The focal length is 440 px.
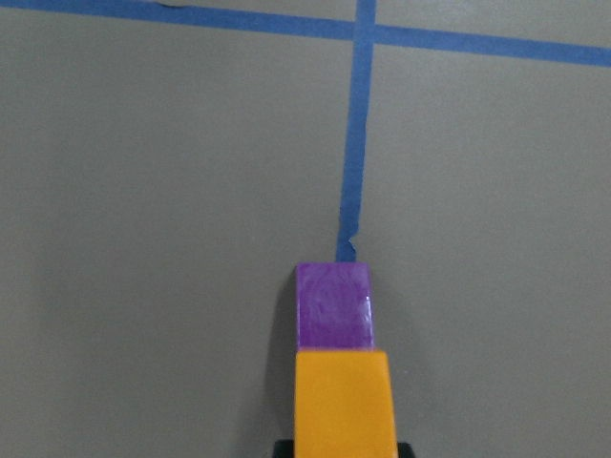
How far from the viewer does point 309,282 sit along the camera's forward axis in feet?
0.622

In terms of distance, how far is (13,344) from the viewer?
0.200 metres

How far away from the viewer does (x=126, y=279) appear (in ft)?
0.671

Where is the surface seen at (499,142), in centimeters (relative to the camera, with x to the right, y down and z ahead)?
(9.5, -4.2, 21.8)

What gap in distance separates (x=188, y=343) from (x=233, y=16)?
0.160 meters

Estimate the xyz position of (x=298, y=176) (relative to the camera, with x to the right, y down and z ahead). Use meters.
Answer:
(-0.004, -0.024, 0.212)

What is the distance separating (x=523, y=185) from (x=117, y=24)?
21.4 centimetres

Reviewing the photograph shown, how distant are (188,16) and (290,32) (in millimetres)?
51

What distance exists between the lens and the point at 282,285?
0.207 m

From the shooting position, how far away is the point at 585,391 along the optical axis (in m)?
0.208

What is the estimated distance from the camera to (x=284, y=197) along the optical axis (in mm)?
211

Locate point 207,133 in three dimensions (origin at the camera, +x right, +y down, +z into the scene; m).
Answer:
(-0.048, -0.045, 0.212)

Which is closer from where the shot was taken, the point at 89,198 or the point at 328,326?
the point at 328,326

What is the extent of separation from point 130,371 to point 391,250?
13.3 cm

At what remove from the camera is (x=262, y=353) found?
204 millimetres

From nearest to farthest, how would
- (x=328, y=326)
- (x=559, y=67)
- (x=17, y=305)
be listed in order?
(x=328, y=326)
(x=17, y=305)
(x=559, y=67)

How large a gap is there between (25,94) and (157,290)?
114 millimetres

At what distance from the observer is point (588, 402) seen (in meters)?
0.208

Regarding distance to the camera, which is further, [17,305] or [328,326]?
[17,305]

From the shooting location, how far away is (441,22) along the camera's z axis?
0.222m

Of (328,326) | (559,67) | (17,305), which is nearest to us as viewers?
(328,326)

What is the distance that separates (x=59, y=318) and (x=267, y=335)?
96 millimetres
